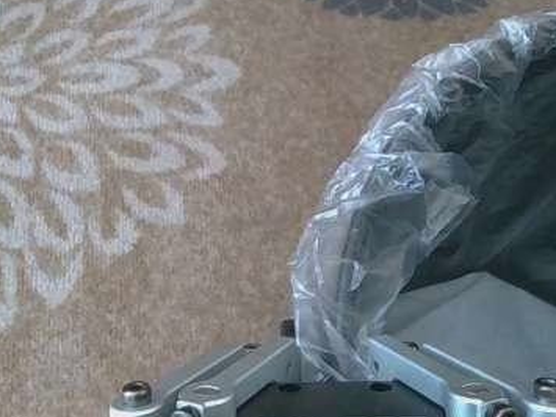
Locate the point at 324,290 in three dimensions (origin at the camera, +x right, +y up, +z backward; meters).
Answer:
(0.012, -0.021, -0.161)

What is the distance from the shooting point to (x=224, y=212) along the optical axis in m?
0.476

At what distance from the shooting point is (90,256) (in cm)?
44.6

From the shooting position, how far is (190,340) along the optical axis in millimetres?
423

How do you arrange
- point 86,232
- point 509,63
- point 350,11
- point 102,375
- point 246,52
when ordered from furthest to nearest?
point 350,11 → point 246,52 → point 86,232 → point 102,375 → point 509,63

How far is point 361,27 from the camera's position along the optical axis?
59.4cm

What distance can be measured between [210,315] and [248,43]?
26.5 cm

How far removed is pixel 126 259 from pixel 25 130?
0.143 metres

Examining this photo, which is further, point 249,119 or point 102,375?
point 249,119

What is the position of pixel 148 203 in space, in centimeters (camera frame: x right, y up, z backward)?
(-9.9, 0.4, -47.3)

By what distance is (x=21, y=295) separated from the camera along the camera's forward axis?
427mm

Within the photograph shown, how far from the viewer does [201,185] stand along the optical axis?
1.591 ft

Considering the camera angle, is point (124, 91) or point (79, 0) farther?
point (79, 0)

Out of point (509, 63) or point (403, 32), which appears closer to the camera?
point (509, 63)

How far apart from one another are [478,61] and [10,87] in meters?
0.441

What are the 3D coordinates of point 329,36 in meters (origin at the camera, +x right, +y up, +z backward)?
(0.049, 0.164, -0.582)

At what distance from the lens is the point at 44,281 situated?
0.433 m

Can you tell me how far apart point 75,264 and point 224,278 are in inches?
4.17

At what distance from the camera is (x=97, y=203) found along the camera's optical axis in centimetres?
46.8

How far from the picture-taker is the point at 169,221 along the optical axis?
1.532 feet

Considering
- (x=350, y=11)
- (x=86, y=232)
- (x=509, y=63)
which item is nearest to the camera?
(x=509, y=63)

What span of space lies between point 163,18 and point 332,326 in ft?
1.564

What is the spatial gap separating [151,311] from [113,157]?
13.3 cm
